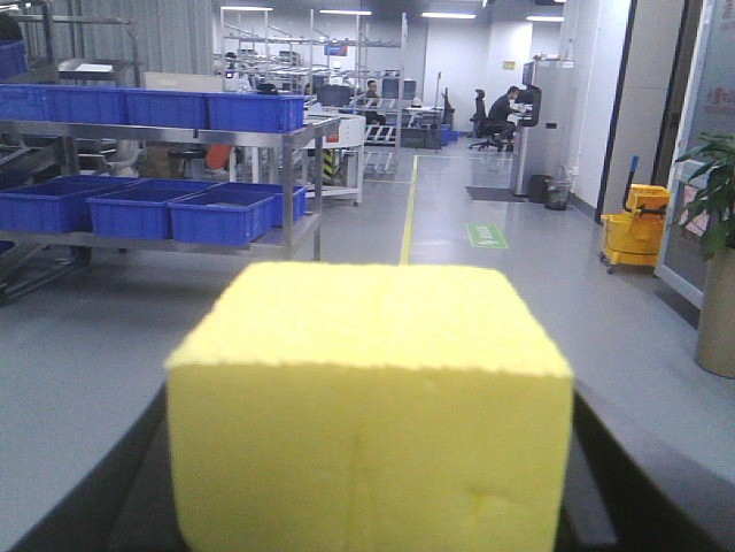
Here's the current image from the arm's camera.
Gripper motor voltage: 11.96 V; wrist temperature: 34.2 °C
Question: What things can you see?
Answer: I can see a yellow block, blue bins on metal shelves, a potted plant, a yellow cart and people in the background.

Question: what is distance of the yellow foam block at 370,403 to the camera
Answer: 0.2 feet.

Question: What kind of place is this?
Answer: It looks like an indoor workshop or warehouse with a smooth grey floor.

Question: camera to the potted plant at 713,253 distance pls
Answer: 6.9 feet.

Question: Give me the depth of point 221,374.
Answer: 0.2 feet.

Question: Estimate the distance between the camera and point 244,127.
Answer: 8.1 feet.

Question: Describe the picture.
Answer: A pale yellow block fills the foreground of a bright indoor workspace, with blue bins on racks to the left, a plant to the right and people working at the back.

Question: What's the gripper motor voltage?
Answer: The gripper motor voltage is 11.96 V.

